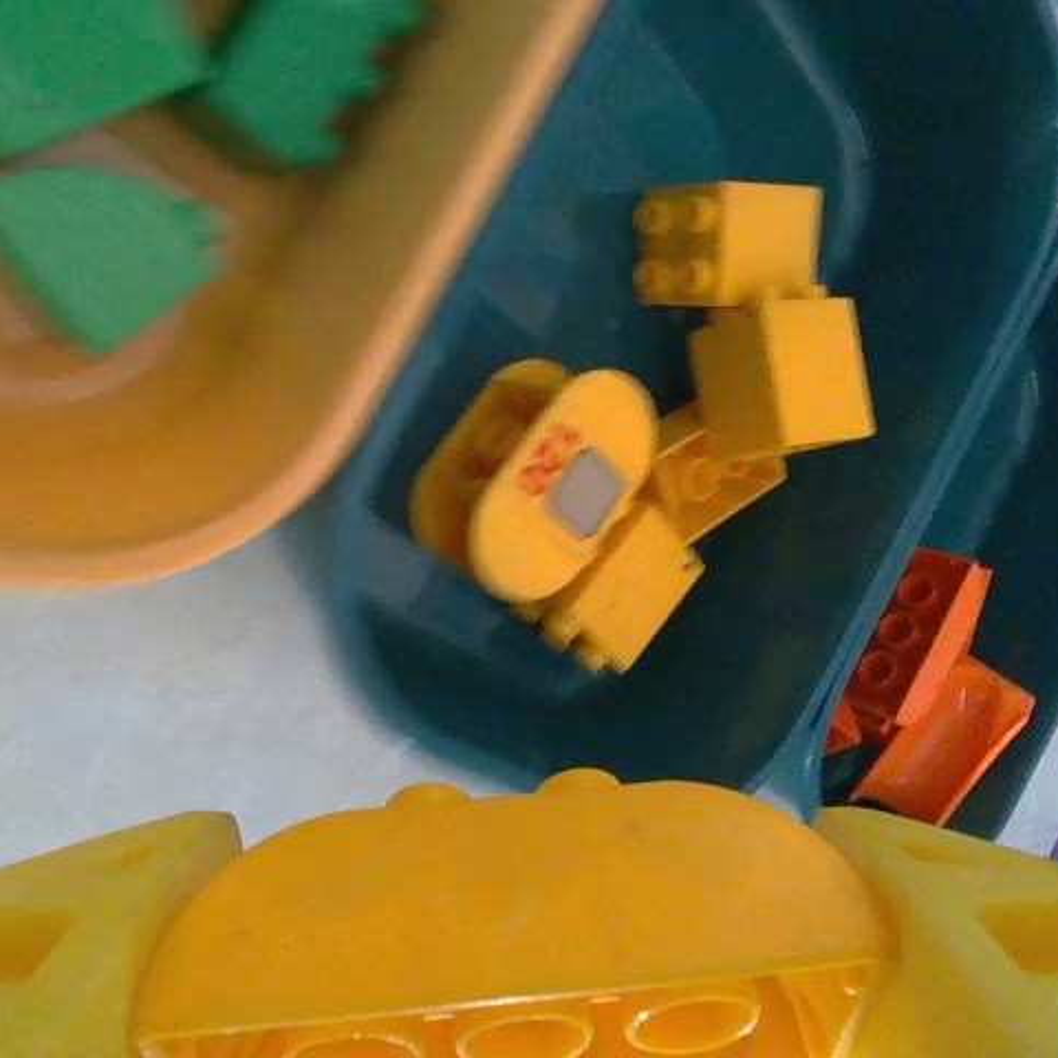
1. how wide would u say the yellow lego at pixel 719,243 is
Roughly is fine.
0.03 metres.
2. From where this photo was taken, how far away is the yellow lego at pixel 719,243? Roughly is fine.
0.23 metres.
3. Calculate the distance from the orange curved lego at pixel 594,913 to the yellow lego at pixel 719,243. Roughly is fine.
0.20 metres.
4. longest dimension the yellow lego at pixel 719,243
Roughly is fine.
0.05 metres.
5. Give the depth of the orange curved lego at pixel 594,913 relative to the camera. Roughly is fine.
0.07 metres.
